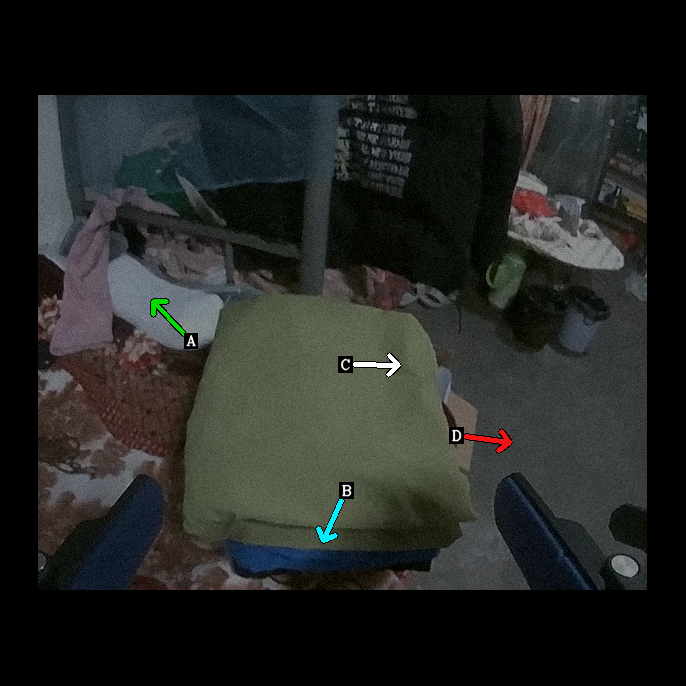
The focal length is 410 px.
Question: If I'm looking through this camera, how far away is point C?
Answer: 22.2in.

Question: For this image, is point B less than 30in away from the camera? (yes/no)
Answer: Yes.

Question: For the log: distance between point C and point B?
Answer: 10.4in.

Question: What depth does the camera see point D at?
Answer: 57.5in.

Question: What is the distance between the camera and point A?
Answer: 34.2in.

